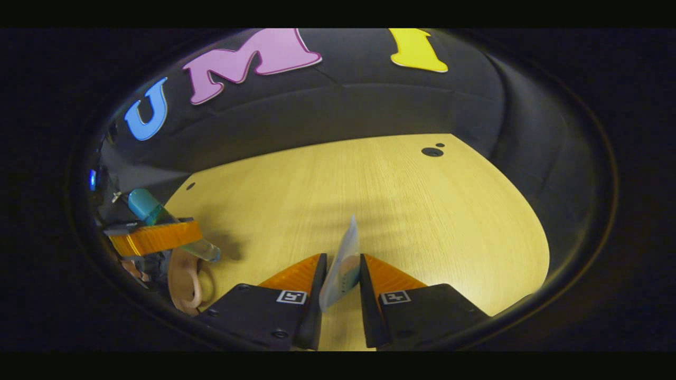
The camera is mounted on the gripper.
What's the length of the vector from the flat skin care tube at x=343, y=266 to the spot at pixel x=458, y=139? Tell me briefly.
Around 56.3 centimetres, point to point.
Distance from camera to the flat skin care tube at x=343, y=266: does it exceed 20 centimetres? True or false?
False
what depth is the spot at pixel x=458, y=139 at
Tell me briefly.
About 36.7 centimetres from the camera.
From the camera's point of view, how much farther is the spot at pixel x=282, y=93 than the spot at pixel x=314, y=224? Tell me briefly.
5.3 centimetres behind.
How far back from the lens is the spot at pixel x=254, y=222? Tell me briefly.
Close to 26.2 centimetres.
